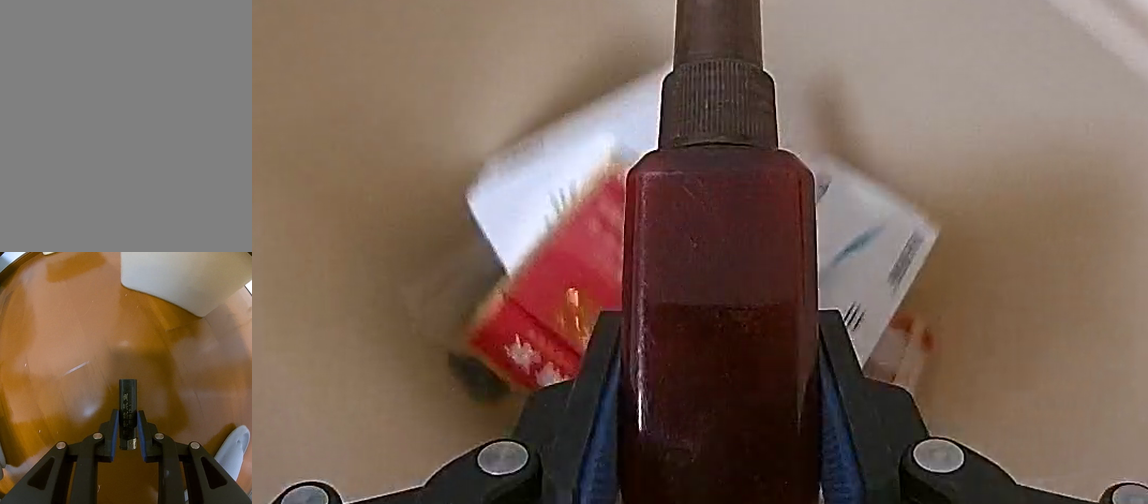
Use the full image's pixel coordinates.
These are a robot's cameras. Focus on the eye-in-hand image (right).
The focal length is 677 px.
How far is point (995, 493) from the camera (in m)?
0.07
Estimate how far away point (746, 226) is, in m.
0.10
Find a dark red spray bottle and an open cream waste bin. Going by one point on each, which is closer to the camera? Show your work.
Dark red spray bottle: pixel (718, 288), depth: about 9.8 cm
Open cream waste bin: pixel (295, 73), depth: about 19.4 cm
Compare the depths: 9.8 < 19.4
Closer: dark red spray bottle
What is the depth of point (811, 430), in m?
0.10
